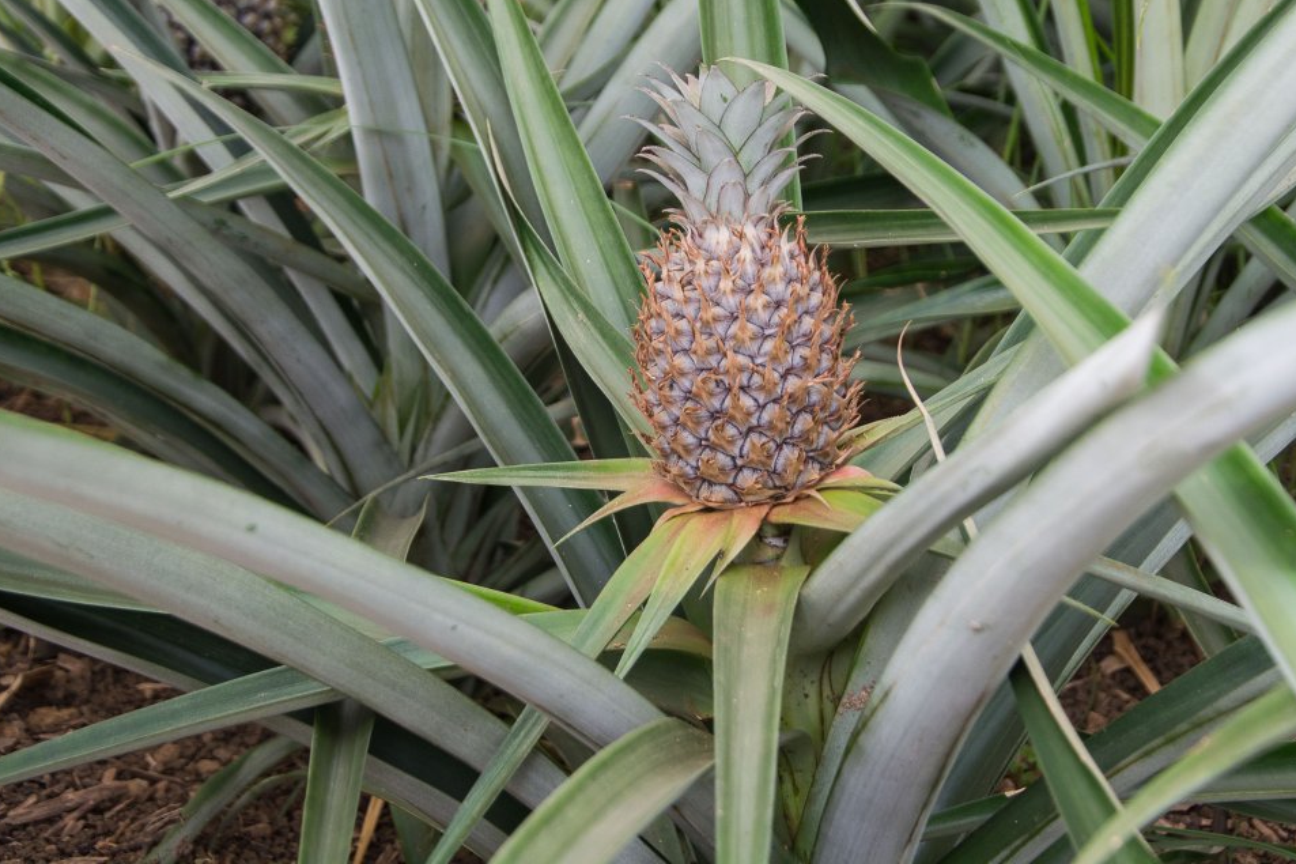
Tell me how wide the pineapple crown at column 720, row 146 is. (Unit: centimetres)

8.3 centimetres

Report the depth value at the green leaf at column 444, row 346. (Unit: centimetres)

97.7 centimetres

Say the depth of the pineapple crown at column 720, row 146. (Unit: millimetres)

897 millimetres

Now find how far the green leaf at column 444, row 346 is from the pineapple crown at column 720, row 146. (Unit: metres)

0.197 metres

